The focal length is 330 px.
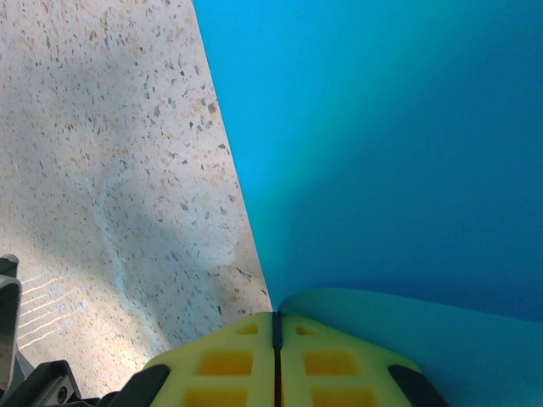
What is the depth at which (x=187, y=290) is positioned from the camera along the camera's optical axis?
0.14m

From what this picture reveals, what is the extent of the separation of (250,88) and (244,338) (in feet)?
0.20

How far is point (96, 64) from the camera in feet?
0.44

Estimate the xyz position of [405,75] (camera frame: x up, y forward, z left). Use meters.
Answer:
(0.026, 0.065, -0.026)

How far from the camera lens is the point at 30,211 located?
0.841ft

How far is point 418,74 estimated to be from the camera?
64 millimetres

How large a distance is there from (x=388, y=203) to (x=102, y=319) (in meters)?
0.22

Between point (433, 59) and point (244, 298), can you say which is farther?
point (244, 298)

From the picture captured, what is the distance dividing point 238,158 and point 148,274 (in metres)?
0.09

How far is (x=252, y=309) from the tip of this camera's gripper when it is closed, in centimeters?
2.4

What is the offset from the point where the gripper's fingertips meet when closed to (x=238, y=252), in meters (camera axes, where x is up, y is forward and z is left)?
(0.019, 0.018, 0.013)

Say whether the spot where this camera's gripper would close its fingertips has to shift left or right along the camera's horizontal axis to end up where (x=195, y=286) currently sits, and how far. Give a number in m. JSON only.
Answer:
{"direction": "left", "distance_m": 0.033}

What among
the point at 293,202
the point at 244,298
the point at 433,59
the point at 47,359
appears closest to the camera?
the point at 433,59

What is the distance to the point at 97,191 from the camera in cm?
16.7

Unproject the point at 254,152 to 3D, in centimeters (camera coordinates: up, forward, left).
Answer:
(1.5, 9.4, 0.5)

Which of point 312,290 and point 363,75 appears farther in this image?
point 312,290

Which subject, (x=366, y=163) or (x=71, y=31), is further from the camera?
(x=71, y=31)

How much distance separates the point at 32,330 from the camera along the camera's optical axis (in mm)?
406

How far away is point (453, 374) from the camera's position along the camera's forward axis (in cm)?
7.1

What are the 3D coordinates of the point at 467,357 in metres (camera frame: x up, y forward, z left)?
(-0.031, 0.069, -0.041)

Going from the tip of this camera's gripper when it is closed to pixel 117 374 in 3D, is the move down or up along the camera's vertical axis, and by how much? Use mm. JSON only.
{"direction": "down", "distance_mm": 87}

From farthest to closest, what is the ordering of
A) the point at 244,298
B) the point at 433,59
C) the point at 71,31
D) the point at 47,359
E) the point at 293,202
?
the point at 47,359 → the point at 71,31 → the point at 244,298 → the point at 293,202 → the point at 433,59

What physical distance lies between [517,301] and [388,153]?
39mm

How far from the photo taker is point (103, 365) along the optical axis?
0.840ft

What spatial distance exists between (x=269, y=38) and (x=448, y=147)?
0.05m

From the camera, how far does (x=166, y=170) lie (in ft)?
0.41

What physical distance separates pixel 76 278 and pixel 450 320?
0.788 feet
